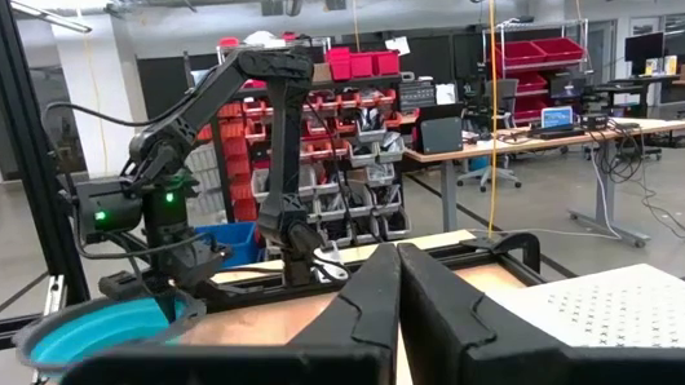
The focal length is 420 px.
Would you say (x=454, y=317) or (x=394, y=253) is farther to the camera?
(x=394, y=253)

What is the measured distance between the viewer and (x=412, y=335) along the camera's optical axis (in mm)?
85

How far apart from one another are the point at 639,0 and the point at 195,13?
18.086 ft

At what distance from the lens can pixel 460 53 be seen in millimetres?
4927

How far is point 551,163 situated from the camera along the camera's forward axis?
4.92 meters

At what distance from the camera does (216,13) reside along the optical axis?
16.243ft

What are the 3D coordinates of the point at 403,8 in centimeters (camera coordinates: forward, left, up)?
(507.2, -76.1, 227.2)

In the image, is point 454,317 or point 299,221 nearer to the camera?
point 454,317

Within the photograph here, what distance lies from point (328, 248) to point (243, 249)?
151.9 centimetres

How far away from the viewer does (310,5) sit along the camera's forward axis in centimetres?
501.5

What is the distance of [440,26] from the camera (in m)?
5.14

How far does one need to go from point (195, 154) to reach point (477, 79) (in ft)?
11.33

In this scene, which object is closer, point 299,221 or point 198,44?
point 299,221

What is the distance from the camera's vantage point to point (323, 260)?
2.544 feet

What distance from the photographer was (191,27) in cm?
494.4

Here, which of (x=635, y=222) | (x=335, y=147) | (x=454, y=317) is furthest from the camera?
(x=635, y=222)

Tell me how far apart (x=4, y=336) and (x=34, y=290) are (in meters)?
2.71

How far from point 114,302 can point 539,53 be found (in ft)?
17.63

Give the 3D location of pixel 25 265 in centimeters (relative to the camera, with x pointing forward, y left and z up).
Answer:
(321.3, 241.9, -55.7)

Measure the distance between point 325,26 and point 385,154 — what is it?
10.811 ft

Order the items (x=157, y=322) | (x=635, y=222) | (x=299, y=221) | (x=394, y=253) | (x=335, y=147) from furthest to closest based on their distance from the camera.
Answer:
(x=635, y=222) > (x=335, y=147) > (x=299, y=221) > (x=157, y=322) > (x=394, y=253)

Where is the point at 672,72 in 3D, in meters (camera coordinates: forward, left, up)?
(4.785, -3.945, 1.426)

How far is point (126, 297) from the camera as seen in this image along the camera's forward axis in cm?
53.9
